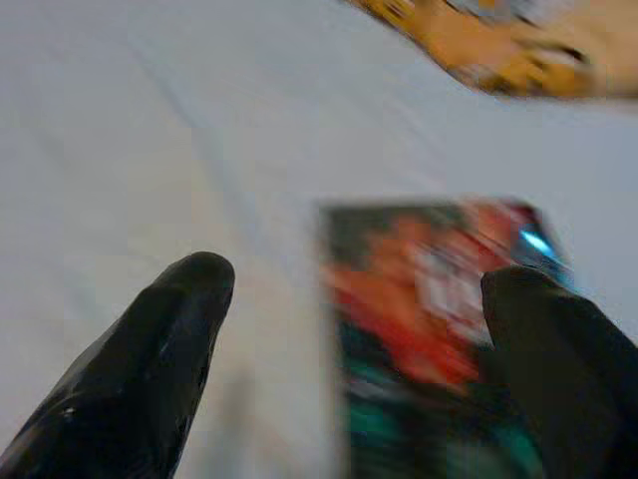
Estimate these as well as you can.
Please give distance of the surface at (203, 258) from the surface at (320, 328). (in inches) No need to be exact. Reply in plain English. Answer: roughly 5 inches
How much further away from here is the surface at (258, 147) than the surface at (320, 328) (inches)? No need to be exact. Reply in plain English. Answer: I'd say 4 inches.
Estimate depth: the surface at (203, 258). (in inches) No need to be exact. Reply in plain English. Answer: Roughly 4 inches from the viewpoint.
What depth does the camera see the surface at (452, 110) at (inches)? No need to be exact. Reply in plain English. Answer: Close to 15 inches.
How far does the surface at (315, 325) lie from the point of view of this shot (inches)? No need to be exact. Reply in plain English. Answer: It's 9 inches away.
What's the distance from my viewpoint to the surface at (426, 249) (inches)? No need to be exact. Reply in plain English. Answer: Looks like 10 inches.
how far is the surface at (452, 110) from the surface at (258, 147) in real life
(in inches) No need to be exact. Reply in plain English. Answer: Somewhere around 7 inches.
